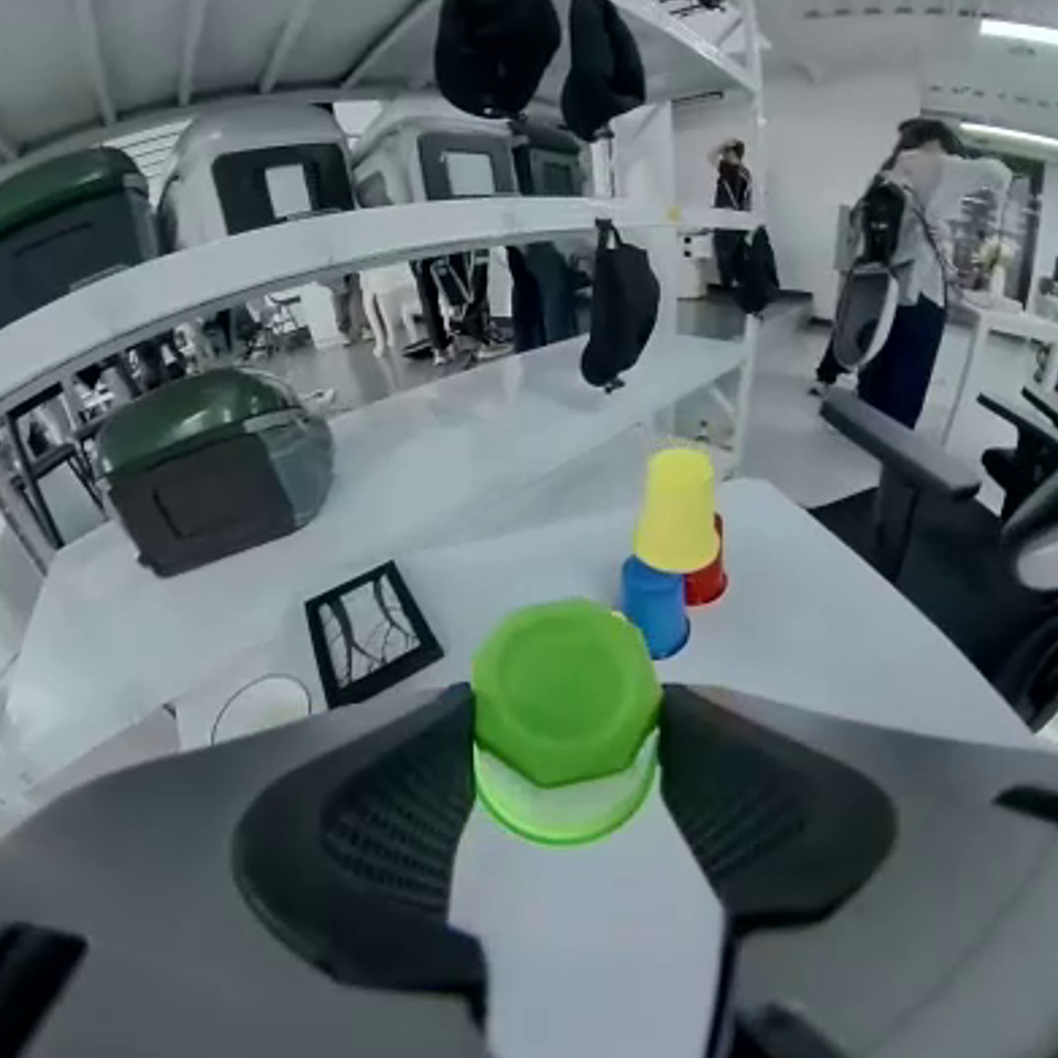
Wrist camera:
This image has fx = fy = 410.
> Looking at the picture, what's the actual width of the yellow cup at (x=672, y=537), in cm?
5.4 cm, roughly.
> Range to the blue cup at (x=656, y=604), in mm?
The blue cup at (x=656, y=604) sits about 308 mm away.
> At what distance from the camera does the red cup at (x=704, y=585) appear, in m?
The depth is 0.365 m.
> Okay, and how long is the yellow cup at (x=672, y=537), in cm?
About 9.6 cm, I think.
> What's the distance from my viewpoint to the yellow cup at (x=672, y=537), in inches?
I'd estimate 11.9 in.
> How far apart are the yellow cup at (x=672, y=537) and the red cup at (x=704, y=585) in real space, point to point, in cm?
About 9.7 cm, straight-line.
